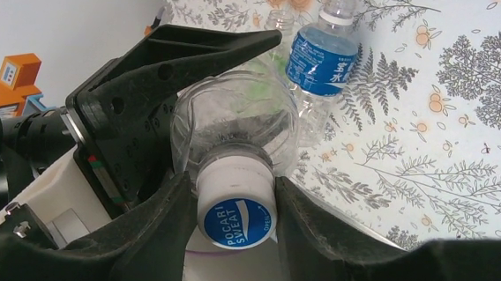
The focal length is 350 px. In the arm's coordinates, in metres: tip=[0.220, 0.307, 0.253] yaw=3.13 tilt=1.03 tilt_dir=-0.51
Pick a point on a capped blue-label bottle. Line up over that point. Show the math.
Capped blue-label bottle: pixel (324, 58)
Going straight down, the gripper lands at: (483, 88)
Error right in the picture ~ -0.114 m
Error up in the picture ~ 0.009 m
Picture right, in the arm's axes = (cos(yaw), sin(yaw)) = (cos(3.13), sin(3.13)) = (-1.000, 0.012)
Picture up, in the arm's axes = (-sin(yaw), cos(yaw)) = (-0.012, -1.000)
Move = error right * picture right + error up * picture up = -0.114 * (-1.000, 0.012) + 0.009 * (-0.012, -1.000) = (0.114, -0.010) m
Goal = tip + move = (0.220, 0.307) + (0.114, -0.010) = (0.334, 0.297) m
Distance to move = sqrt(0.114**2 + (-0.010)**2) = 0.114 m
Lined up before the move (within 0.02 m)? 0.114 >= 0.02, so no
